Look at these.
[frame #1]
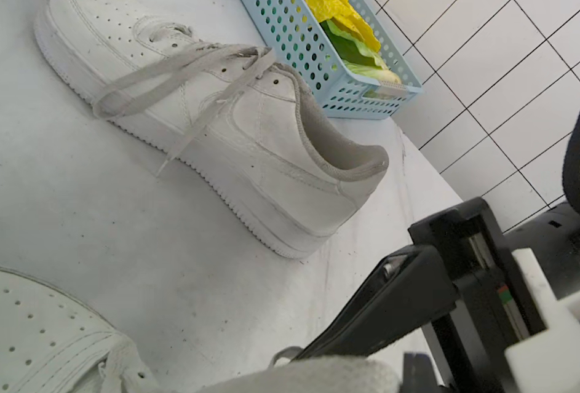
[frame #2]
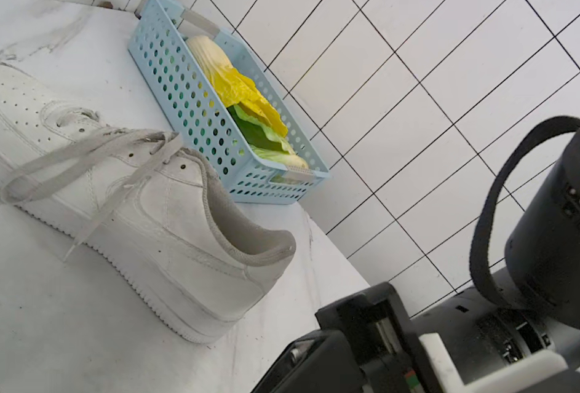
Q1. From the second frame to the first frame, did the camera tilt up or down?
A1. down

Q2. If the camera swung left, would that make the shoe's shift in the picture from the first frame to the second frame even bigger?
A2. no

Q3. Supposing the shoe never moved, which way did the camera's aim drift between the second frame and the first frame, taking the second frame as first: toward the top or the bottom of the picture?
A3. the bottom

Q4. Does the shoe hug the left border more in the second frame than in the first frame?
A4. yes

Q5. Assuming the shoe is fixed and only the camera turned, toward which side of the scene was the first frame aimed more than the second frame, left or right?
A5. left

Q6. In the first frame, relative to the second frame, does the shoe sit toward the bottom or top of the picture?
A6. top

